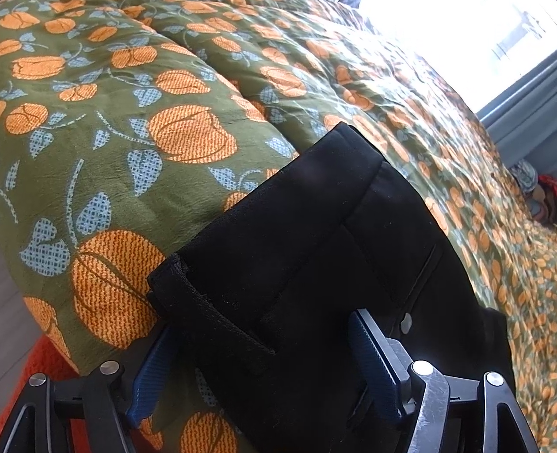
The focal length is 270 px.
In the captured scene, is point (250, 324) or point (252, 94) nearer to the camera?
point (250, 324)

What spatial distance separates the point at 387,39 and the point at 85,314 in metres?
1.447

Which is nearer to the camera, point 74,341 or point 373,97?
point 74,341

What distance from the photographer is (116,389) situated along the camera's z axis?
0.184 ft

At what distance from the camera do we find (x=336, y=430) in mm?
93

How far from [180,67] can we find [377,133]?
0.739 ft

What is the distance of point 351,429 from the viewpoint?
0.316 ft

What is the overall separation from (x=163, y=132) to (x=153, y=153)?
0.016 metres

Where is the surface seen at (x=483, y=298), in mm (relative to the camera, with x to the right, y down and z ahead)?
(266, 88, 269)

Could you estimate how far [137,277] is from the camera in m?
0.094

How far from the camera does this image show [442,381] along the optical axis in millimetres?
60

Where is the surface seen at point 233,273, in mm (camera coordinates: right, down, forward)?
(-16, 16, 94)

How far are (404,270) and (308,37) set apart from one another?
37.4 cm

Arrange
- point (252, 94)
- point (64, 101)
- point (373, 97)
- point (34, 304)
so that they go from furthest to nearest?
point (373, 97)
point (252, 94)
point (64, 101)
point (34, 304)

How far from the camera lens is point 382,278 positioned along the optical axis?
0.129 m

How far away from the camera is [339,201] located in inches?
4.90

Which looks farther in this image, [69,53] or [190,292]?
[69,53]

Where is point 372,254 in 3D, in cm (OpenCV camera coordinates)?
(4.7, 1.3, 12.9)

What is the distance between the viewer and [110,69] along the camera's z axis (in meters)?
0.134

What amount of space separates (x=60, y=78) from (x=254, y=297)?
184 mm

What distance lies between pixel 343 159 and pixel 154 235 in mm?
97

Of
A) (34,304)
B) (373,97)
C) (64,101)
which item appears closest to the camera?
(34,304)

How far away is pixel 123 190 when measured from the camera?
10.4 cm
